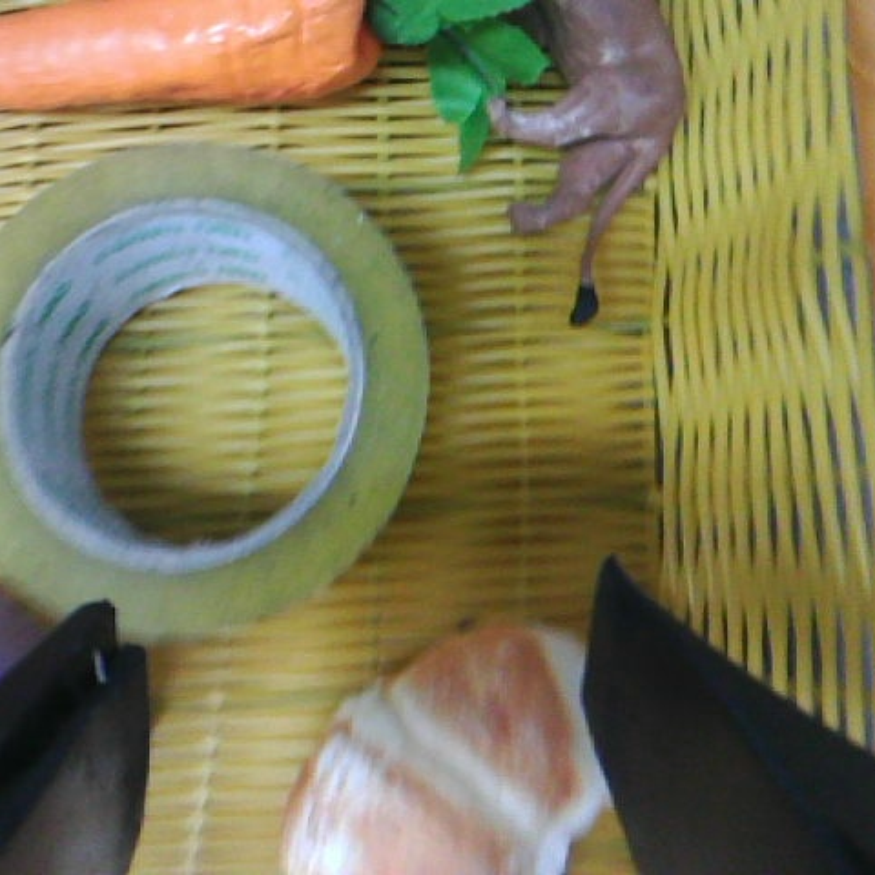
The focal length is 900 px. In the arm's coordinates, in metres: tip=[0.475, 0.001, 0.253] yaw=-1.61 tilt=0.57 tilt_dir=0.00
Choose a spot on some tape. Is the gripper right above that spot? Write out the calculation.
Tape: pixel (179, 381)
Going straight down, the gripper lands at: (374, 636)
Gap right in the picture ≈ -0.053 m
Gap up in the picture ≈ 0.070 m
Picture right, in the arm's axes = (cos(yaw), sin(yaw)) = (cos(-1.61), sin(-1.61)) = (-0.039, -0.999)
Picture up, in the arm's axes = (-sin(yaw), cos(yaw)) = (0.999, -0.039)
Move = gap right × picture right + gap up × picture up = -0.053 × (-0.039, -0.999) + 0.070 × (0.999, -0.039) = (0.072, 0.050) m
New position = tip + move = (0.475, 0.001) + (0.072, 0.050) = (0.547, 0.051) m
Distance to move = √(0.072² + 0.050²) = 0.088 m
Lined up (within 0.02 m)? 0.088 ≥ 0.02, so no
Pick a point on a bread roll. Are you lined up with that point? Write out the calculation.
Bread roll: pixel (451, 755)
Going straight down, the gripper lands at: (374, 636)
Gap right in the picture ≈ 0.016 m
Gap up in the picture ≈ -0.023 m
Picture right, in the arm's axes = (cos(yaw), sin(yaw)) = (cos(-1.61), sin(-1.61)) = (-0.039, -0.999)
Picture up, in the arm's axes = (-sin(yaw), cos(yaw)) = (0.999, -0.039)
Move = gap right × picture right + gap up × picture up = 0.016 × (-0.039, -0.999) + (-0.023) × (0.999, -0.039) = (-0.024, -0.015) m
New position = tip + move = (0.475, 0.001) + (-0.024, -0.015) = (0.451, -0.014) m
Distance to move = √((-0.024)² + (-0.015)²) = 0.028 m
Lined up (within 0.02 m)? 0.028 ≥ 0.02, so no
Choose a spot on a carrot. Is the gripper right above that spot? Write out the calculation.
Carrot: pixel (121, 53)
Going straight down, the gripper lands at: (374, 636)
Gap right in the picture ≈ -0.062 m
Gap up in the picture ≈ 0.151 m
Picture right, in the arm's axes = (cos(yaw), sin(yaw)) = (cos(-1.61), sin(-1.61)) = (-0.039, -0.999)
Picture up, in the arm's axes = (-sin(yaw), cos(yaw)) = (0.999, -0.039)
Move = gap right × picture right + gap up × picture up = -0.062 × (-0.039, -0.999) + 0.151 × (0.999, -0.039) = (0.153, 0.056) m
New position = tip + move = (0.475, 0.001) + (0.153, 0.056) = (0.628, 0.057) m
Distance to move = √(0.153² + 0.056²) = 0.163 m
Lined up (within 0.02 m)? 0.163 ≥ 0.02, so no
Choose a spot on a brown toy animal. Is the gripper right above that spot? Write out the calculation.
Brown toy animal: pixel (604, 112)
Going straight down, the gripper lands at: (374, 636)
Gap right in the picture ≈ 0.064 m
Gap up in the picture ≈ 0.134 m
Picture right, in the arm's axes = (cos(yaw), sin(yaw)) = (cos(-1.61), sin(-1.61)) = (-0.039, -0.999)
Picture up, in the arm's axes = (-sin(yaw), cos(yaw)) = (0.999, -0.039)
Move = gap right × picture right + gap up × picture up = 0.064 × (-0.039, -0.999) + 0.134 × (0.999, -0.039) = (0.131, -0.069) m
New position = tip + move = (0.475, 0.001) + (0.131, -0.069) = (0.606, -0.068) m
Distance to move = √(0.131² + (-0.069)²) = 0.148 m
Lined up (within 0.02 m)? 0.148 ≥ 0.02, so no
